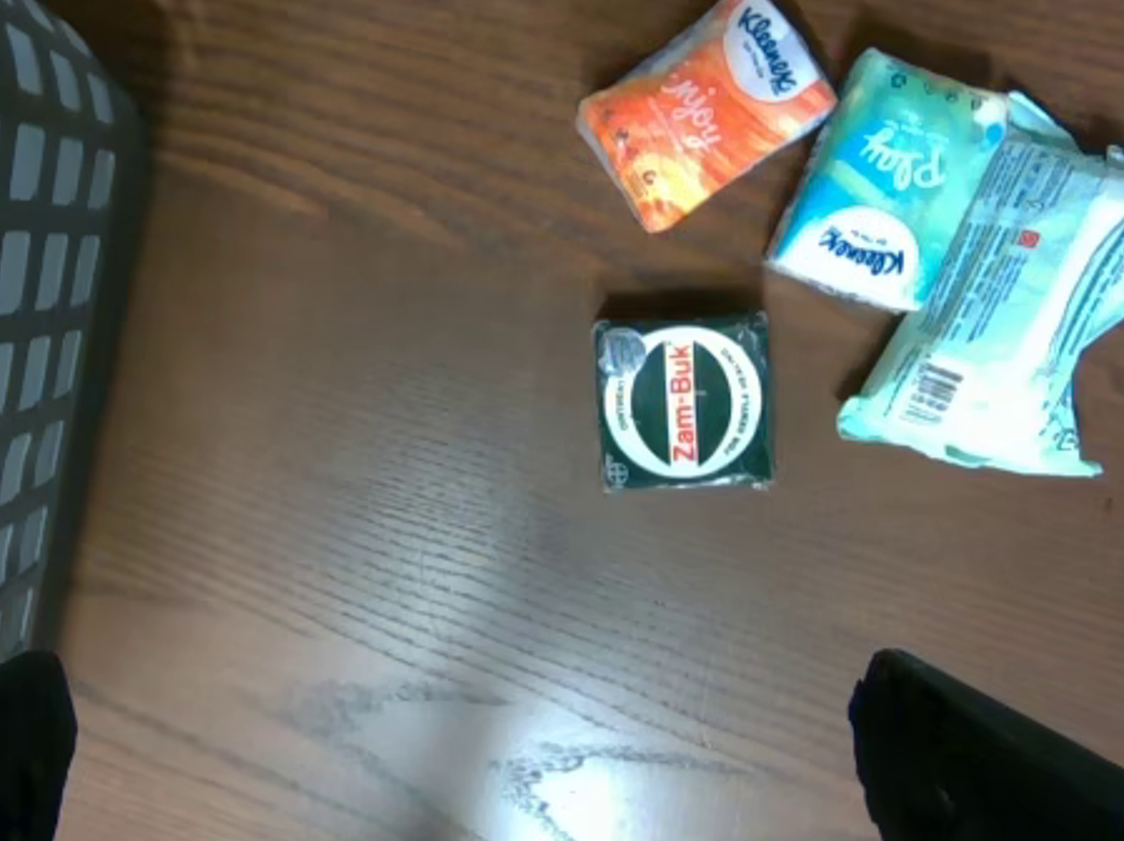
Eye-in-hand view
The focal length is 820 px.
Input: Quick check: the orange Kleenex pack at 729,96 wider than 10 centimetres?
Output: nope
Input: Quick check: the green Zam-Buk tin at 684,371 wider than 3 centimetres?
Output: yep
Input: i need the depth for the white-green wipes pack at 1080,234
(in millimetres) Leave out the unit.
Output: 252
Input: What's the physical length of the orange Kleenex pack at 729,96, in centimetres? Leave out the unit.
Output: 7.4
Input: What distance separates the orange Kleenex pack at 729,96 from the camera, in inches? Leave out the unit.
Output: 10.6
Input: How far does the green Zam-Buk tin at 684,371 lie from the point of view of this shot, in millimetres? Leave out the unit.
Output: 293
